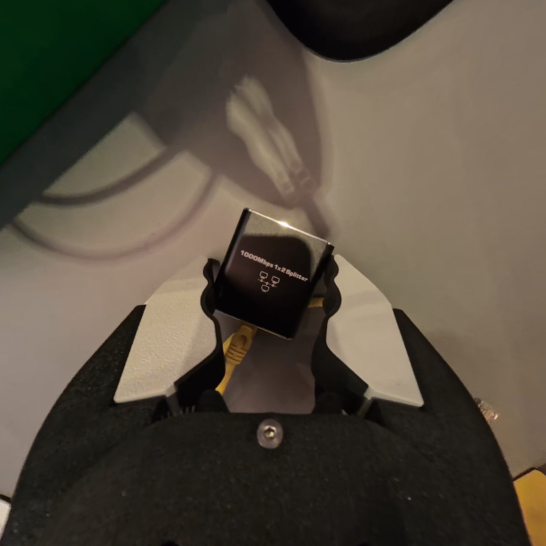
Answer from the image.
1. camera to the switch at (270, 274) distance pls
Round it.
12 cm
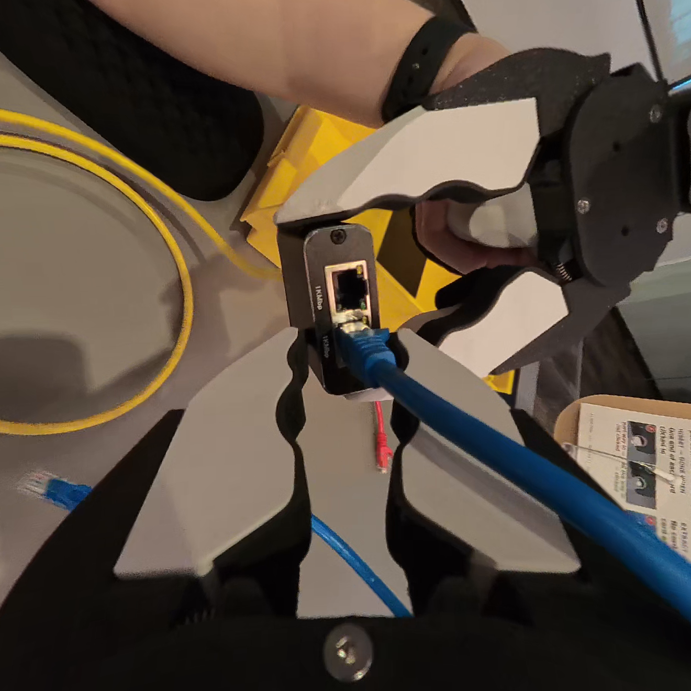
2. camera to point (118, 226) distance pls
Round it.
29 cm
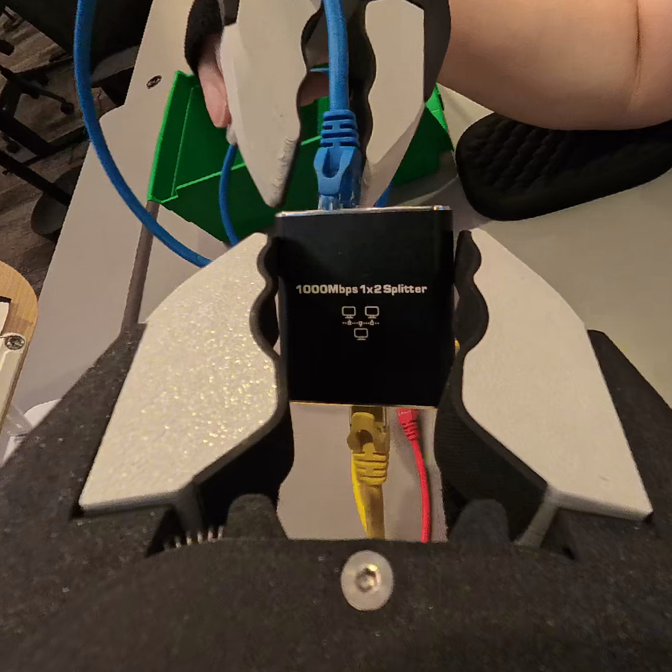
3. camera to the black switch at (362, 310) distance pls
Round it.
13 cm
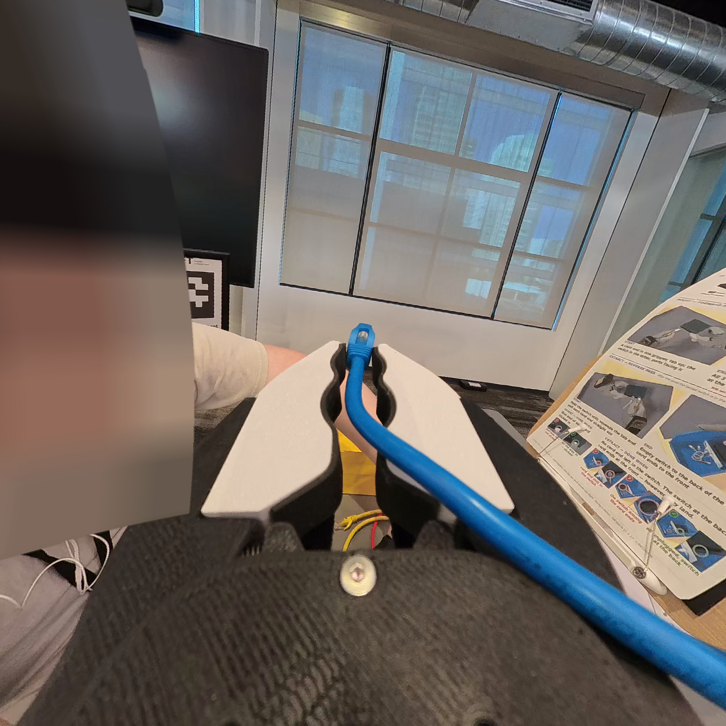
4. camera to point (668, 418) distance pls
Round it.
39 cm
